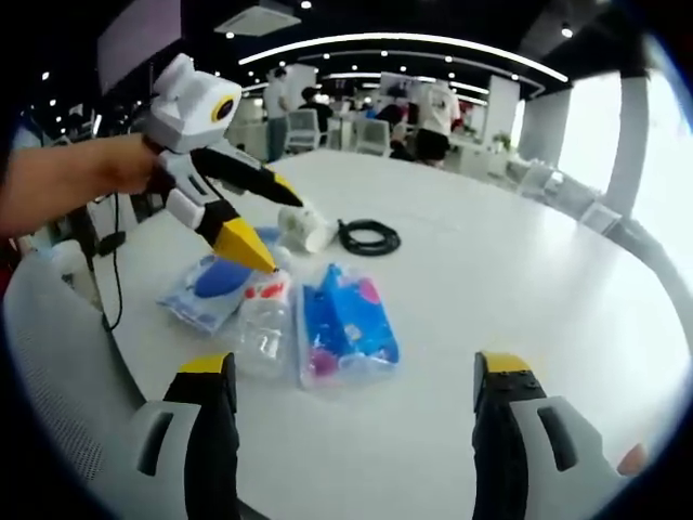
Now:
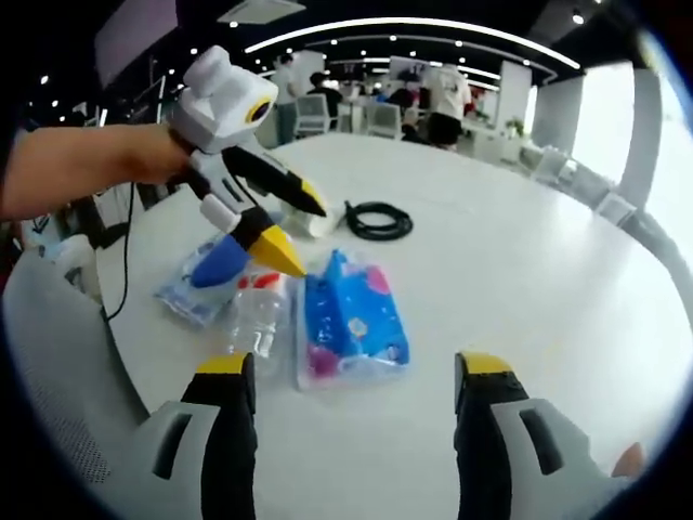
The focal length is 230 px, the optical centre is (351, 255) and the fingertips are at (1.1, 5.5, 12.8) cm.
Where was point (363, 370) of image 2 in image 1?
[358, 367]
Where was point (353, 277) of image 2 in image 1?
[347, 288]
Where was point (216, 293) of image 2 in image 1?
[221, 302]
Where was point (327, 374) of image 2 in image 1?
[327, 372]
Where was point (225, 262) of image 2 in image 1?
[228, 274]
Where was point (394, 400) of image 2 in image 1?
[387, 395]
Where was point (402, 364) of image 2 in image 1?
[393, 363]
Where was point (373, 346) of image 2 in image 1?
[367, 347]
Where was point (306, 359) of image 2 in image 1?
[308, 360]
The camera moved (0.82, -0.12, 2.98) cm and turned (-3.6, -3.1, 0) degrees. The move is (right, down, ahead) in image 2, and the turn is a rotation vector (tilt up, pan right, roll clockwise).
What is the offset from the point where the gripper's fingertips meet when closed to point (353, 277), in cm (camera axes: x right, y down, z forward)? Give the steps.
Same point in image 1: (347, 288)
Lens distortion: small
Without the rotation = (347, 288) rotated by (3.6, 3.1, 0) degrees = (359, 273)
Disparity in x = 359 - 353 = 6 px, too small to triangulate
Depth by eye ≈ 24.4 cm
Right of the camera = (x - centre x) × depth / focal length = (353 - 351) × 24.4 / 230 = 0.2 cm
Down from the camera = (y - centre y) × depth / focal length = (277 - 255) × 24.4 / 230 = 2.3 cm
Offset = (right, down, depth) - fingertips = (0.2, 2.3, 24.4) - (1.1, 5.5, 12.8) = (-0.9, -3.2, 11.6) cm
If I closed now, would that point be between the fingertips? no
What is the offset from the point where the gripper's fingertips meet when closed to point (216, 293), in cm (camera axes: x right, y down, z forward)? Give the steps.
Same point in image 1: (221, 302)
Lens distortion: large, but it mostly cancels out here
Without the rotation = (221, 302) rotated by (3.6, 3.1, 0) degrees = (238, 286)
Disparity in x = 238 - 216 = 22 px
Pixels from centre = 238 - 351 = -113 px
Depth = (focal length × move right - pixels from centre × move ahead) / disparity = (230 × 0.82 - (-113) × 2.98) / 22 = (188.6 - (-336.74)) / 22 = 525.34 / 22 = 23.9 cm
Right of the camera ≈ -16.3 cm
Down from the camera ≈ 4.5 cm
Offset = (right, down, depth) - fingertips = (-16.3, 4.5, 23.9) - (1.1, 5.5, 12.8) = (-17.4, -1.0, 11.1) cm
If I closed now, would that point be between the fingertips? no
